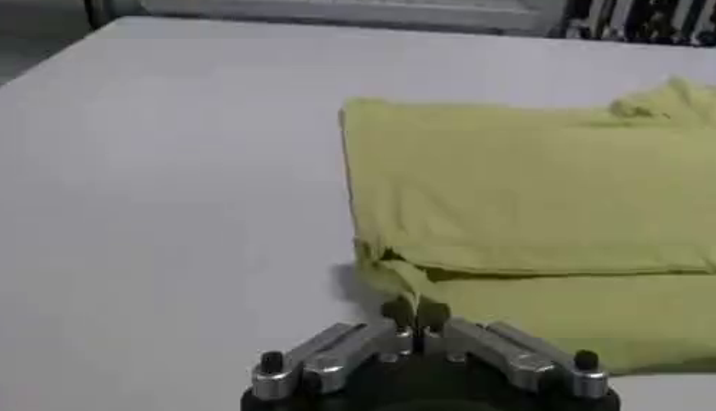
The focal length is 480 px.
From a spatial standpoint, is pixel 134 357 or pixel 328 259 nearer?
pixel 134 357

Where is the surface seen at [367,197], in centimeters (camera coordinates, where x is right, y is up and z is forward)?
(0.7, 0.5, 31.2)

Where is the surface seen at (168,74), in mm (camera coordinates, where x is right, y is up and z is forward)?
(-192, 135, 492)

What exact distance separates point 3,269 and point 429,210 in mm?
235

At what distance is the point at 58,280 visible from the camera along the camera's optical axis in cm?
24.8

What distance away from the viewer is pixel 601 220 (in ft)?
0.982

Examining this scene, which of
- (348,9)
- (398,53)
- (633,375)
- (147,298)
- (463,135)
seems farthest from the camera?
(348,9)

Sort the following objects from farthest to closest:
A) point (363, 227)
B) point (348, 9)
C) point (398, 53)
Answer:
point (348, 9) > point (398, 53) > point (363, 227)

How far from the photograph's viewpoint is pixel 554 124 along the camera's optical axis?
416 mm

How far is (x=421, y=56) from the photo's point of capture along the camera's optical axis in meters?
0.573

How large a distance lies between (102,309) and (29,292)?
41mm

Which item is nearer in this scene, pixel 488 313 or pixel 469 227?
pixel 488 313

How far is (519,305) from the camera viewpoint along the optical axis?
22.8 centimetres

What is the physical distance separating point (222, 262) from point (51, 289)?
3.19 inches

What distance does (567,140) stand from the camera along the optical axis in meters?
0.386

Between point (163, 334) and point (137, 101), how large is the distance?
281 mm

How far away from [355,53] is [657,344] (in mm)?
456

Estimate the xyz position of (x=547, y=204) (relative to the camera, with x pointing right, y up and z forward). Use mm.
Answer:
(127, 0, 312)

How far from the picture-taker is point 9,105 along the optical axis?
1.356 ft

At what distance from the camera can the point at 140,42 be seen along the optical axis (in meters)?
0.570

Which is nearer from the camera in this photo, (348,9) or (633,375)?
(633,375)

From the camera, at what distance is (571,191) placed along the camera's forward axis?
32.5 cm

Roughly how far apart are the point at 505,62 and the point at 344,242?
395 mm
